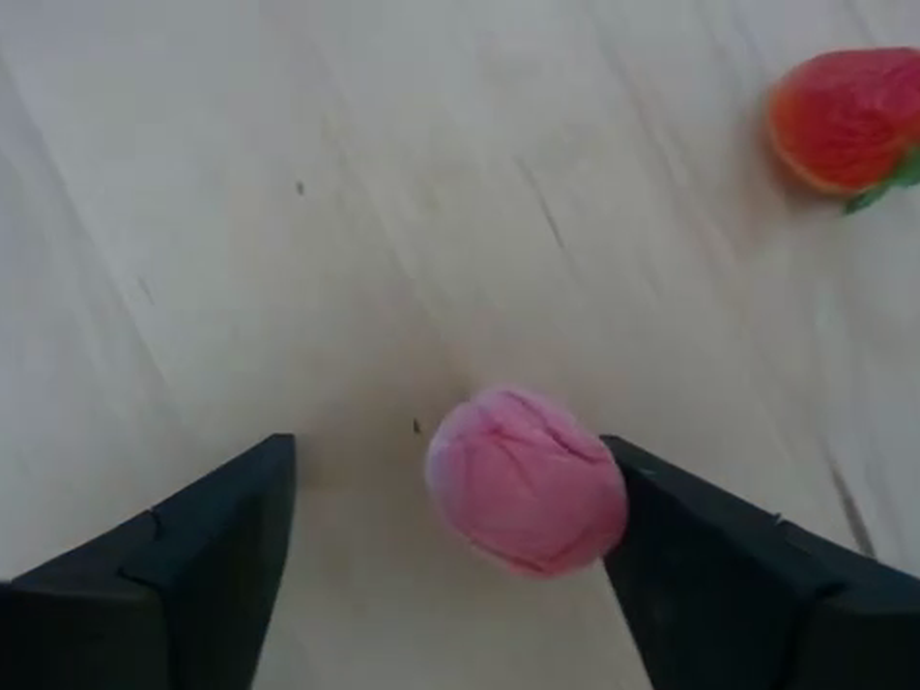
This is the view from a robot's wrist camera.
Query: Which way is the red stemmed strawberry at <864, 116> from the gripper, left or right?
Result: Right
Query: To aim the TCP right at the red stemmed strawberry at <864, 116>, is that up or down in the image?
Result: Up
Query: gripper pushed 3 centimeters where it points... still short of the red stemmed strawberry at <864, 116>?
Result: No
